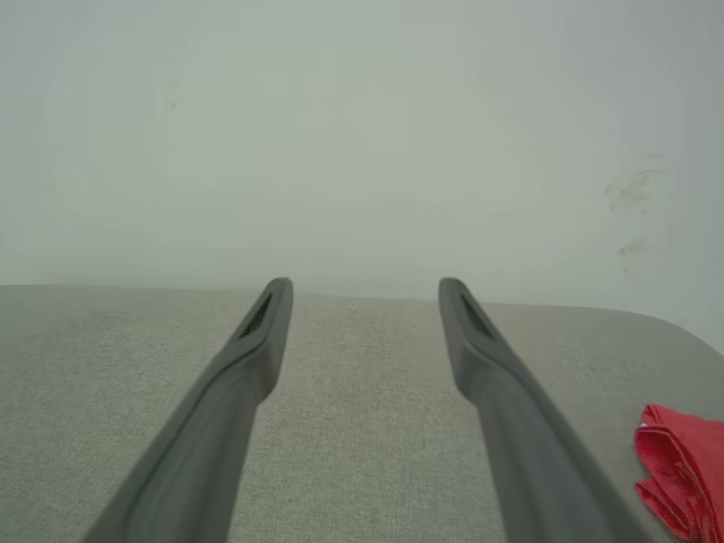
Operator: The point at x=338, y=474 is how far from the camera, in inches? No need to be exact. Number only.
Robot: 10
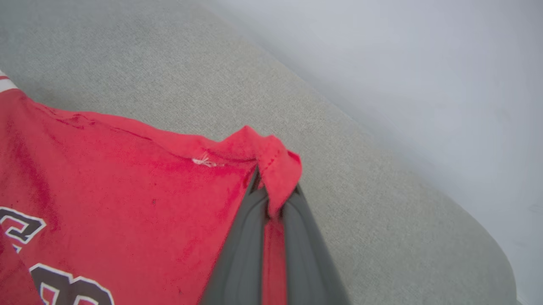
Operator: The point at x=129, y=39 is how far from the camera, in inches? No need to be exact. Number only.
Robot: 12
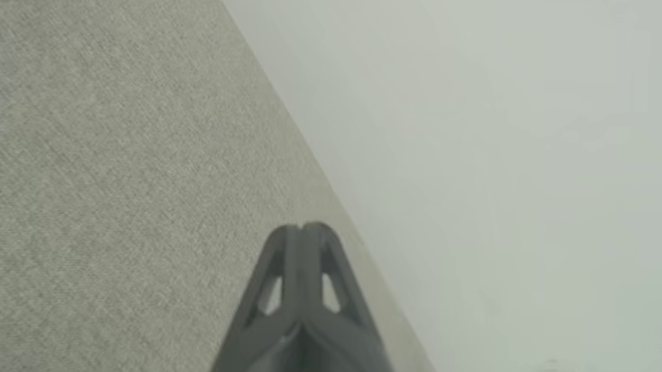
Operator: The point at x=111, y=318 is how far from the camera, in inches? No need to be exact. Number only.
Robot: 8
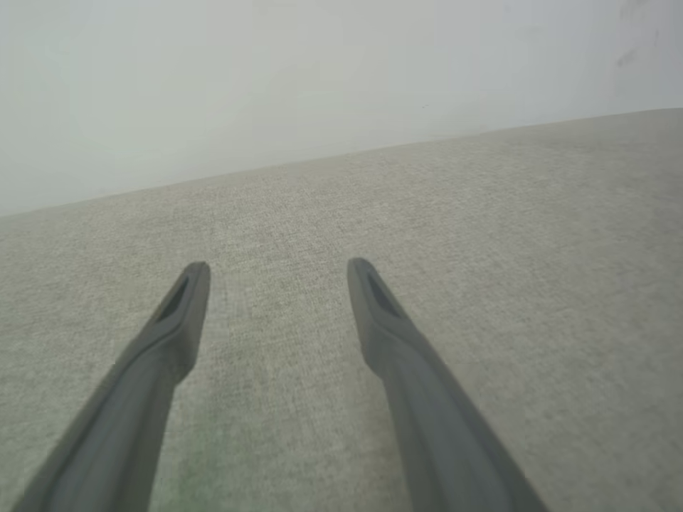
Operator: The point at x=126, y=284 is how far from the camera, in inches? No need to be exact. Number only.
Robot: 7
